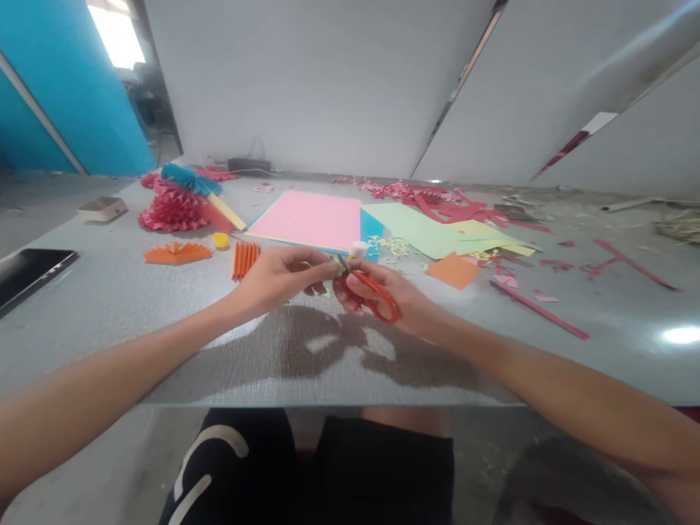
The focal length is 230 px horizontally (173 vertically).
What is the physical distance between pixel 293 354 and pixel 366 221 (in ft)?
1.436

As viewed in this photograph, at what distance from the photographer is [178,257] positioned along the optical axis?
33.1cm

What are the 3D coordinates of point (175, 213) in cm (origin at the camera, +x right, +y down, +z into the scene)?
(-33.5, -12.7, 39.1)

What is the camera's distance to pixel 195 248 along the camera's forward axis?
0.355 meters

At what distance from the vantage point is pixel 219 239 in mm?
384

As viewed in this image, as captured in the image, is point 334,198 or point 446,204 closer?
point 334,198

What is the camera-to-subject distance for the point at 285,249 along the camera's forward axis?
0.754ft

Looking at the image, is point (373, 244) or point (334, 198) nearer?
point (373, 244)

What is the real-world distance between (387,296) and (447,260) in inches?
12.09

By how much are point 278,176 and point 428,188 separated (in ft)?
1.695

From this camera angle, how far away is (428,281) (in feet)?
1.420

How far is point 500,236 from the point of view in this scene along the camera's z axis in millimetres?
605

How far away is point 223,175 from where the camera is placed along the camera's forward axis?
0.674 meters

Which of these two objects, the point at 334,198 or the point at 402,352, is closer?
the point at 402,352

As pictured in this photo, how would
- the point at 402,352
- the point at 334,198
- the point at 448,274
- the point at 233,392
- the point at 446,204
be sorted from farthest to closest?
the point at 446,204
the point at 334,198
the point at 448,274
the point at 402,352
the point at 233,392

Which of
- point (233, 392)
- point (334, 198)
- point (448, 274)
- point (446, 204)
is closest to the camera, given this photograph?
point (233, 392)

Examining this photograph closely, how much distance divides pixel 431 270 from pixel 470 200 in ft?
1.797

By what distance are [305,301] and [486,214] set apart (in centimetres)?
66.9

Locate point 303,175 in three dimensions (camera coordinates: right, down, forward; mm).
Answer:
(-168, -416, 815)

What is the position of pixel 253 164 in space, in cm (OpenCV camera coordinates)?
(-31.0, -42.2, 70.2)

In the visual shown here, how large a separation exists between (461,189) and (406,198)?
30.4 centimetres

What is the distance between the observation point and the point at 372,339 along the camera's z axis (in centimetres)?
30.3

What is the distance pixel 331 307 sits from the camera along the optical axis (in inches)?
12.95
